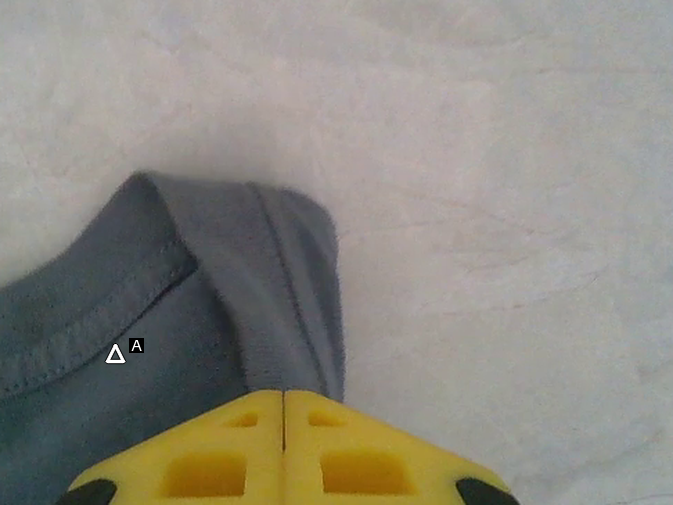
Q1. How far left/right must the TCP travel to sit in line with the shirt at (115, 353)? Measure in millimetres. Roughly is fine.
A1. Something like 44 millimeters left.

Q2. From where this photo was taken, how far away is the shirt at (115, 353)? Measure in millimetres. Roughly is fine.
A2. 144 millimeters, roughly.

